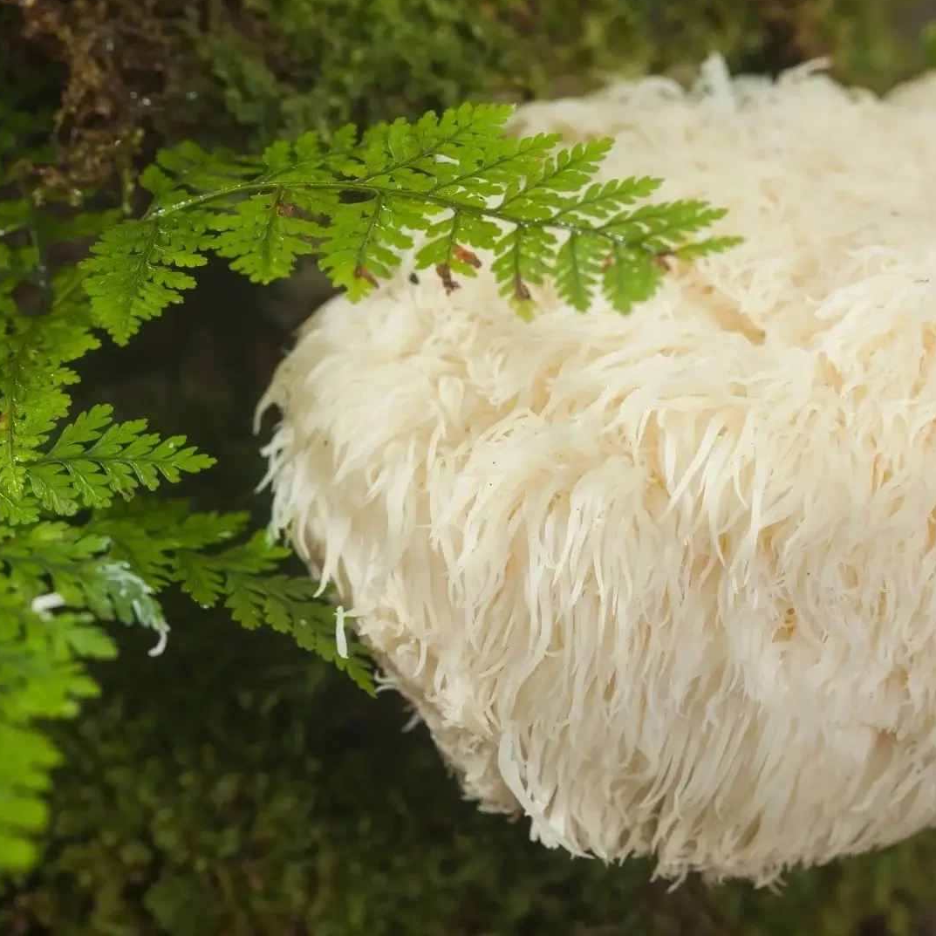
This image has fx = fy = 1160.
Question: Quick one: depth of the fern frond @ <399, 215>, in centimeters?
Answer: Approx. 17.9 cm

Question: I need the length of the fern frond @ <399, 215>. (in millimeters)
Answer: Approx. 97 mm

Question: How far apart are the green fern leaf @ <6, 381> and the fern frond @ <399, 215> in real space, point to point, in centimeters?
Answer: Approx. 6.7 cm

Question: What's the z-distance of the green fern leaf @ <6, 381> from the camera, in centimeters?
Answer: Approx. 18.2 cm

